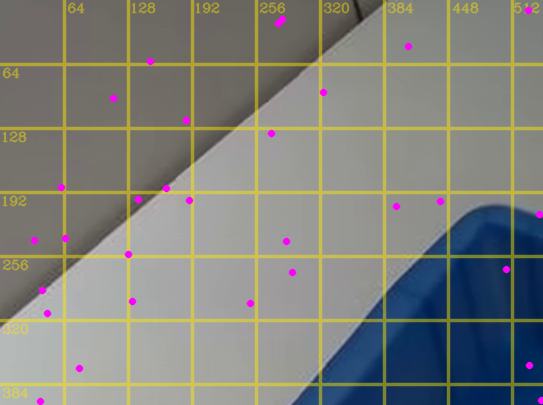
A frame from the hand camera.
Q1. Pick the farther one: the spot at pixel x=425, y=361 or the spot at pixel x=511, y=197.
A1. The spot at pixel x=511, y=197, I'd say.

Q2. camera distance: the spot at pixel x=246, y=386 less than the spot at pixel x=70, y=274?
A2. Yes.

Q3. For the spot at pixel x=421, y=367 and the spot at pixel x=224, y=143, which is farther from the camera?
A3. That would be the spot at pixel x=224, y=143.

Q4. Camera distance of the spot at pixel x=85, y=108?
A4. Roughly 45.5 centimetres from the viewpoint.

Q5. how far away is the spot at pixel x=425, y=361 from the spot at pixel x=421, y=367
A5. Roughly 0.3 centimetres in a straight line.

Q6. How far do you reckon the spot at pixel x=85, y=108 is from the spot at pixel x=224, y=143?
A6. Around 9.8 centimetres, point to point.

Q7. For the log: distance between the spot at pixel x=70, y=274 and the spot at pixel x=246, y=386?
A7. Best guess: 15.7 centimetres.

